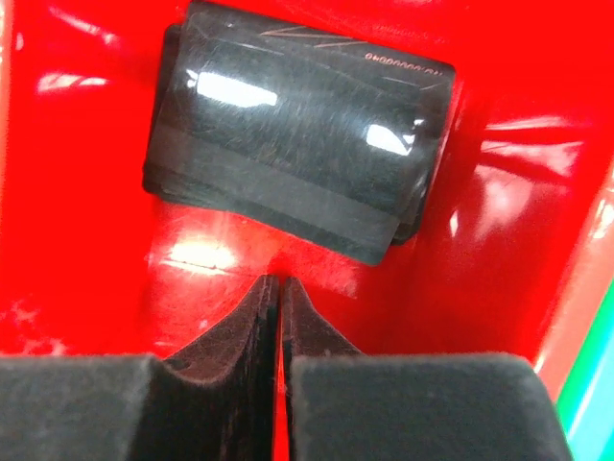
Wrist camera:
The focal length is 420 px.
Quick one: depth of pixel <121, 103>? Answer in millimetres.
107mm

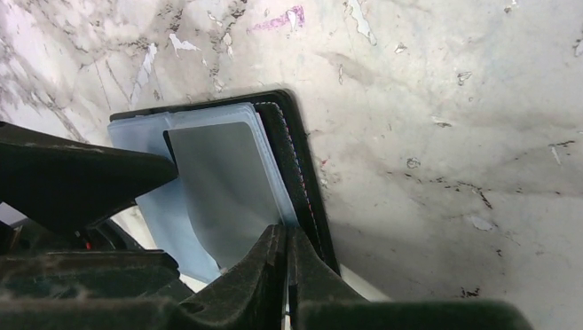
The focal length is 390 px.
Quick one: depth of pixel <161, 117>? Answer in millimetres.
182mm

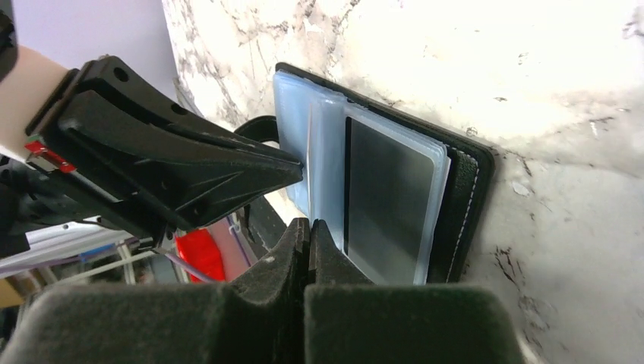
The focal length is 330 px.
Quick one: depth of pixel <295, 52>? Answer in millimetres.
196mm

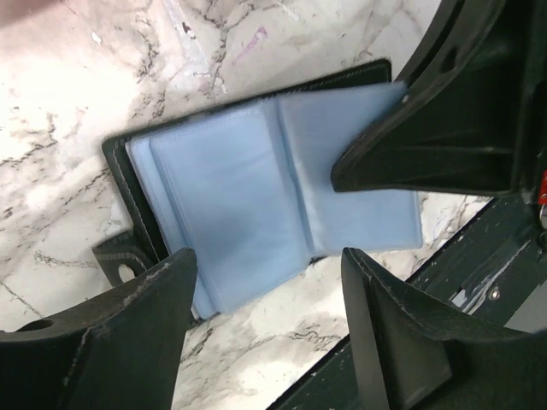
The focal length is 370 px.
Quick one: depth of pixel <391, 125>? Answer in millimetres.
149mm

